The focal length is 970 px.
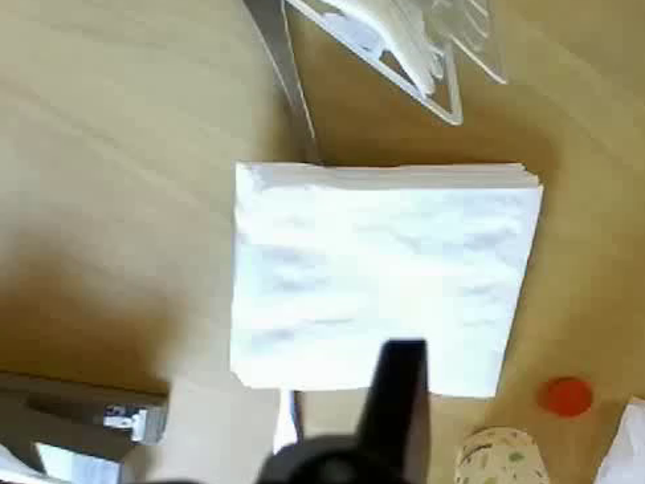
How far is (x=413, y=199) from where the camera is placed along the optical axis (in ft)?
1.773

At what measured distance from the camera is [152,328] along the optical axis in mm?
635

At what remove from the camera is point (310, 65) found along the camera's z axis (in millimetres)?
532

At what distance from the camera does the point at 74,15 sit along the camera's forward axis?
526 mm

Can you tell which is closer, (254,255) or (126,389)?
(254,255)

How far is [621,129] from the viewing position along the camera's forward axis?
1.771 feet

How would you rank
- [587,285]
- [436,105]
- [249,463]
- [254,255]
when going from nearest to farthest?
[436,105]
[254,255]
[587,285]
[249,463]

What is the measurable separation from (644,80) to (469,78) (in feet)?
0.323

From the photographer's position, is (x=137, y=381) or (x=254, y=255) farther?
(x=137, y=381)

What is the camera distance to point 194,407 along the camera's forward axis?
671 millimetres

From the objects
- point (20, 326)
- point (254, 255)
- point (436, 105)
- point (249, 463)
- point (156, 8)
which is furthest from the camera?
point (249, 463)

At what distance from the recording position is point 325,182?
0.531 metres

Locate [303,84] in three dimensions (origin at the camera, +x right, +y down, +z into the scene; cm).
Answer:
(-0.9, -8.5, 53.8)

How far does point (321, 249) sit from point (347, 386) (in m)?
0.119

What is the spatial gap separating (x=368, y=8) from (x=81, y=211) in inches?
11.60

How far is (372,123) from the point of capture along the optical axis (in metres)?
0.548

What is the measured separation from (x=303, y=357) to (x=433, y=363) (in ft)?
0.269

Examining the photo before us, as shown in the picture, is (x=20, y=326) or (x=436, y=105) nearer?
(x=436, y=105)

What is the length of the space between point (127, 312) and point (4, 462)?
10.9cm

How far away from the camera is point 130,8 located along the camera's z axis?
522 millimetres

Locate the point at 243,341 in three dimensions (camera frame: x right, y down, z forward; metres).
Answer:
(-0.046, 0.061, 0.612)

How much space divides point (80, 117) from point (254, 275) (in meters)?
0.125

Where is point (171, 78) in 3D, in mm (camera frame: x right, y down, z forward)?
(-77, -86, 542)
